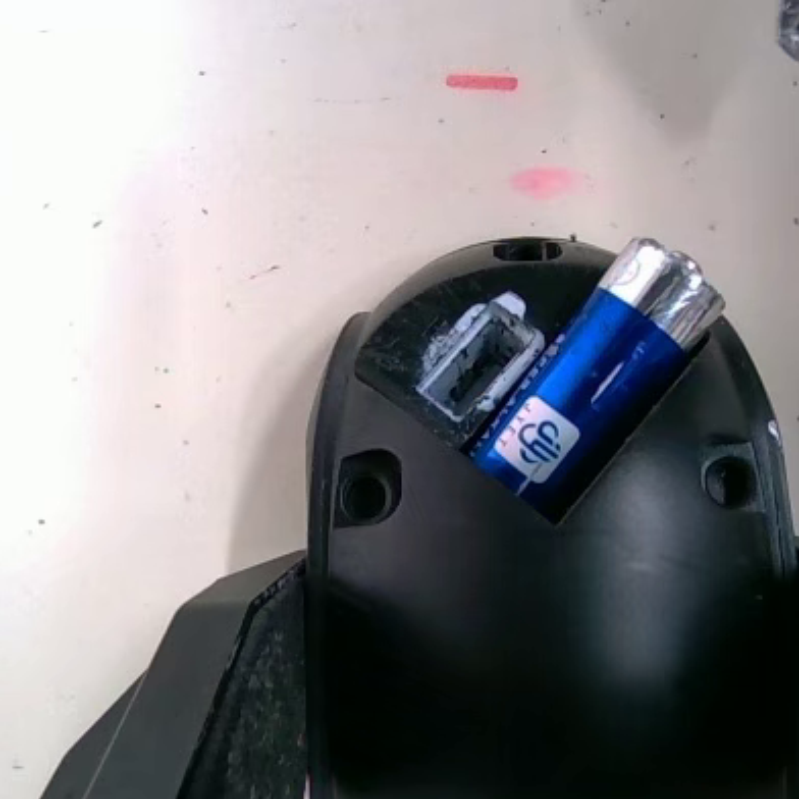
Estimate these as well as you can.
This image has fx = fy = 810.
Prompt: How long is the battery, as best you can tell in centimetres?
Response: It's about 3.1 cm long.

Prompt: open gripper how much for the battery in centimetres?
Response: Just about 1.2 cm.

